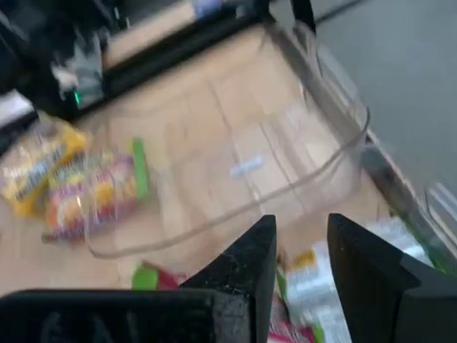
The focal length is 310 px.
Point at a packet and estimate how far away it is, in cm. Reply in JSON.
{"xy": [52, 142], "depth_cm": 45.4}
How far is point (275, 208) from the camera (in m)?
0.331
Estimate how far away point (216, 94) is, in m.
0.448
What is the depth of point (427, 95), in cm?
131.8
